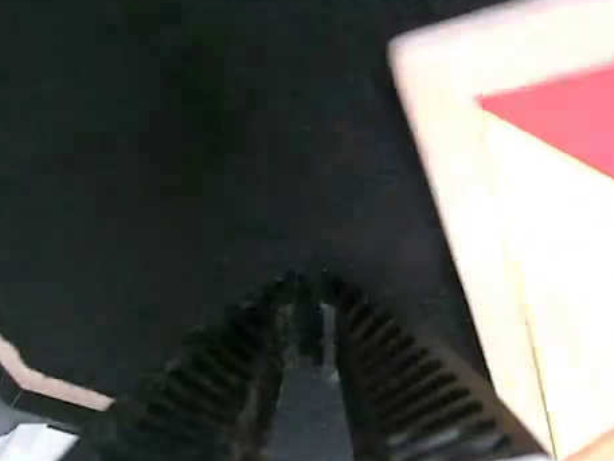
From this vantage point, how far off is the tray at pixel 450,152? Round it. Don't use digits.
Answer: four inches
Tell me the distance between the camera and the spot at 265,202. Round it. Don't use digits.
Answer: five inches
Checking: how far is the spot at 577,140 from the tray at pixel 450,152? Round it. Don't use digits.
Answer: one inch
From where the camera is, is the spot at 368,389 the more distant one compared to the spot at 391,140?
Answer: no
Is the spot at 461,426 in excess of 4 inches from the lens?
Answer: no
What is the distance between the camera and the spot at 609,118? Round it. Don't use digits.
Answer: four inches
